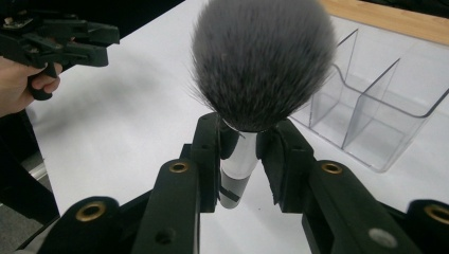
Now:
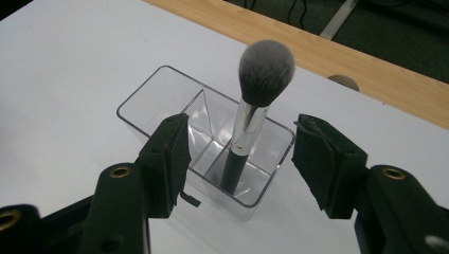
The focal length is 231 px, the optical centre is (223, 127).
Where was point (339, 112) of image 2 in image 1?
out of view
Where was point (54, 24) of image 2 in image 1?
[196, 17]
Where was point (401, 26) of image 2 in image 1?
out of view
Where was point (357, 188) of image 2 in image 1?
on the gripper
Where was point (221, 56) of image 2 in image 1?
[345, 37]
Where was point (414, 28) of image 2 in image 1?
out of view
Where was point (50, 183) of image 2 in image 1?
[191, 121]
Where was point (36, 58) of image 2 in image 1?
[182, 38]
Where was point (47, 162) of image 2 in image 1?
[189, 107]
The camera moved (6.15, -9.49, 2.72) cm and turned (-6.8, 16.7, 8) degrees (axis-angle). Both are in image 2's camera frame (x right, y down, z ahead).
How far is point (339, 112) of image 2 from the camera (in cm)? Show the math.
In image 1: out of view, so can't triangulate
Estimated depth ≈ 28.4 cm
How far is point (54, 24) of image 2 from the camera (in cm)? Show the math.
In image 1: (196, 17)
Lens distortion: small
Corrected for the turn = (196, 17) rotated by (6.8, -16.7, -8) degrees = (98, -21)
Parallax in y = -21 − 24 = -45 px
Pixels from centre = -21 − 127 = -148 px
Depth = (focal length × move down − pixels from centre × move ahead) / parallax = (231 × (-9.49) − (-148) × 2.72) / (-45) = (-2192.19 − (-402.56)) / (-45) = -1789.63 / (-45) = 39.8 cm
